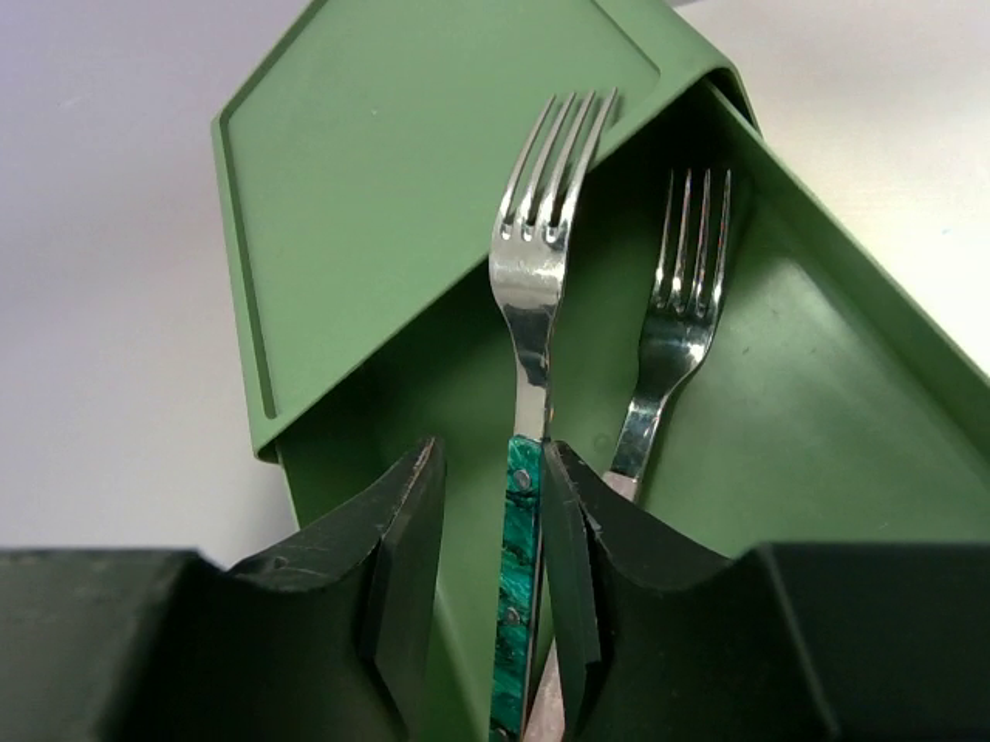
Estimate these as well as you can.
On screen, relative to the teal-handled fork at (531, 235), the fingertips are lower.
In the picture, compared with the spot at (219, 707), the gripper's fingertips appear higher.
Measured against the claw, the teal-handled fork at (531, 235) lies right.
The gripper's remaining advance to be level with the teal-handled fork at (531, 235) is 45 mm.
